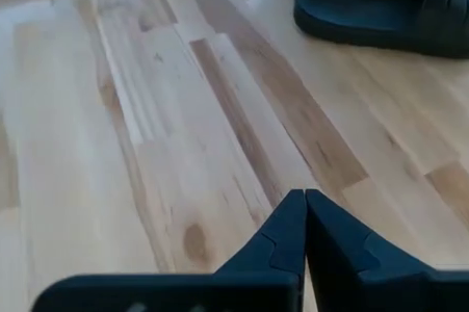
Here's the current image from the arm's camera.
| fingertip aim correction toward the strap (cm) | 16.7 right and 5.8 up |
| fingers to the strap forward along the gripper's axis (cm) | 27.4 |
